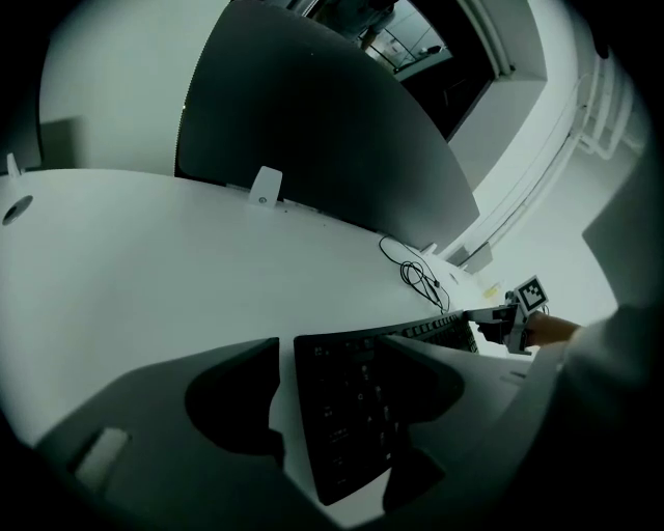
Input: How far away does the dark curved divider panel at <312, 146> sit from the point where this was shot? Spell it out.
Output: Nineteen centimetres.
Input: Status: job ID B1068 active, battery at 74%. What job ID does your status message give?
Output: B1068
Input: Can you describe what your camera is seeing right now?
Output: A wide-angle view shows a white desk with a dark panel standing along its back, a coiled black cable, and a black keyboard near the gripper jaws, with another gripper held by a hand at the right.
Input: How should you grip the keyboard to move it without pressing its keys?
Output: Hold it by its edges.
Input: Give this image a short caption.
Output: Gripper over a keyboard on a white desk
